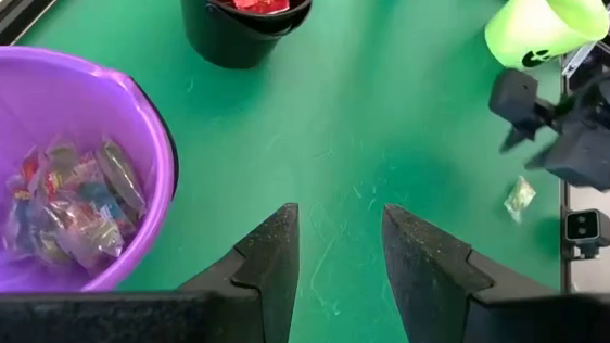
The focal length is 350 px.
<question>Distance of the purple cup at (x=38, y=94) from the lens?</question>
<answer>approximately 244 mm</answer>
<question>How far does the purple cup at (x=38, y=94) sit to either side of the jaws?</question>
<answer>201 mm to the left</answer>
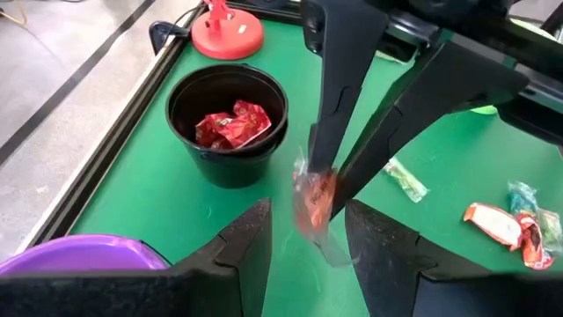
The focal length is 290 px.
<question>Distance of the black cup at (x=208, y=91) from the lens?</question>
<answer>approximately 402 mm</answer>
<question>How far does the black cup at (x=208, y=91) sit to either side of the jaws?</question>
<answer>119 mm to the left</answer>
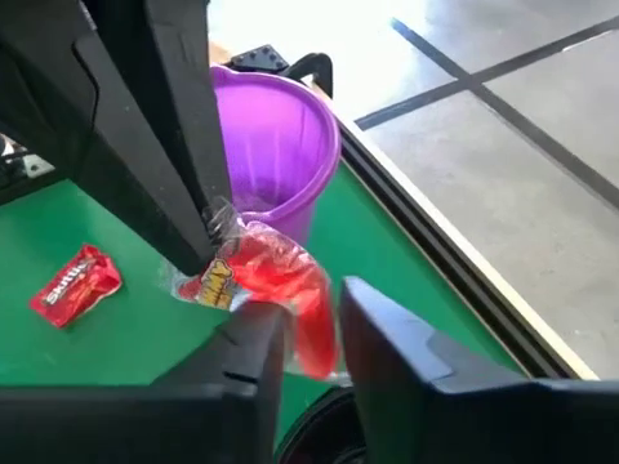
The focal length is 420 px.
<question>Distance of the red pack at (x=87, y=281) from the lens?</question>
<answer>approximately 400 mm</answer>
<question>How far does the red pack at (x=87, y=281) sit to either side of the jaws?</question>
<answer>197 mm to the left</answer>
